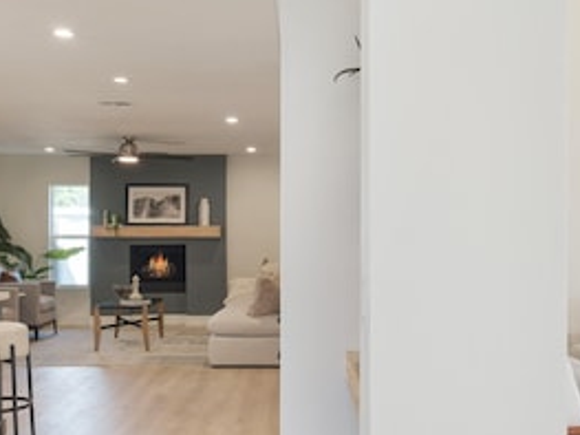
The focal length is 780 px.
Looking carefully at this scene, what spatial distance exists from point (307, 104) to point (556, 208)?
4.54 feet

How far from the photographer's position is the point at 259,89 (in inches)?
266

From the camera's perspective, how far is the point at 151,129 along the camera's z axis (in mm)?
9201

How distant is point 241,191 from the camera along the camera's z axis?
1199 cm

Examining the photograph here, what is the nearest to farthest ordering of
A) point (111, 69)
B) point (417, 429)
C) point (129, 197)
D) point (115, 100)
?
1. point (417, 429)
2. point (111, 69)
3. point (115, 100)
4. point (129, 197)

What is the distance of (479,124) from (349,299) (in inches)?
52.3

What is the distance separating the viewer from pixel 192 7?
14.3ft

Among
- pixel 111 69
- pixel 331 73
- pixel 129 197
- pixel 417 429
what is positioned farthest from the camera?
pixel 129 197

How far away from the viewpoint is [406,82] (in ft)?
5.30

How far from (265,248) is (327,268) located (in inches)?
360

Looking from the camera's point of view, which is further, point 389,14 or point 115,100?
point 115,100

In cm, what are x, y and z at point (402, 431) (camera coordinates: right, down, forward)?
(23, 44, 160)

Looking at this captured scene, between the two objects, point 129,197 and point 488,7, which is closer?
point 488,7

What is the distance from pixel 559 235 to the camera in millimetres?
1613

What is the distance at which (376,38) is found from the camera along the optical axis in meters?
1.62

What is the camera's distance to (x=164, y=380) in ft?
22.8

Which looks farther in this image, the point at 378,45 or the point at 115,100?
the point at 115,100

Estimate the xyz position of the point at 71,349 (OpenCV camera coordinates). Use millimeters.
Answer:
(-2430, 1482, 8766)

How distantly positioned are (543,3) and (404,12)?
0.95ft

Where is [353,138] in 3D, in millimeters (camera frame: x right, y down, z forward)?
(234, -286, 2838)

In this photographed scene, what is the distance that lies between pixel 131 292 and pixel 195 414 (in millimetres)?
3844

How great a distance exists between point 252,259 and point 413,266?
411 inches

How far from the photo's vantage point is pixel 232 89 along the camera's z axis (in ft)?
22.3
